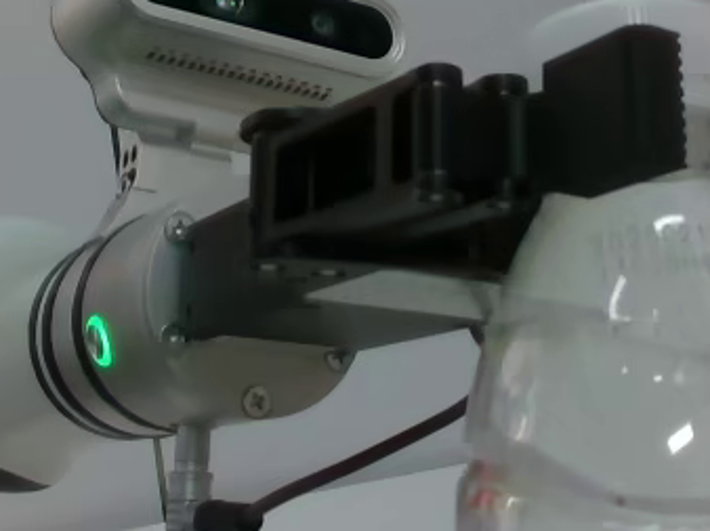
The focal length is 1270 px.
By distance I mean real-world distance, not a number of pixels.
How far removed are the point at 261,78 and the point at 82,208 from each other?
1.525 ft

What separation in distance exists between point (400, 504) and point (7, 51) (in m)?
0.352

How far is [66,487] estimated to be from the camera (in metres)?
0.781

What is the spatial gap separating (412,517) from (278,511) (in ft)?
0.278

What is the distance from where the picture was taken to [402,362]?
813 millimetres

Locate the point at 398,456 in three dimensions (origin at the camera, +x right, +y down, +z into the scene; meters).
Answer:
(0.027, 0.121, 0.822)

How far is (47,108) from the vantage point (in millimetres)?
735

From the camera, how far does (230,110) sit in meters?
0.316

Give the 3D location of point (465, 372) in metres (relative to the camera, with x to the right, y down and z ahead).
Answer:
(0.071, 0.068, 0.822)

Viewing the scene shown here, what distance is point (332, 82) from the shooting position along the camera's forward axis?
1.030ft

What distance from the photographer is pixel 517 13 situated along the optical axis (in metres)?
0.782

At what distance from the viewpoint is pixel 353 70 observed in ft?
1.028

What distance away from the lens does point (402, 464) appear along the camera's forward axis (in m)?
0.824

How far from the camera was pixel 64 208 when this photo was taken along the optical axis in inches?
29.46

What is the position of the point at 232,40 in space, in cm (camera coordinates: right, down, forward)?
(-2.9, -5.2, 29.3)
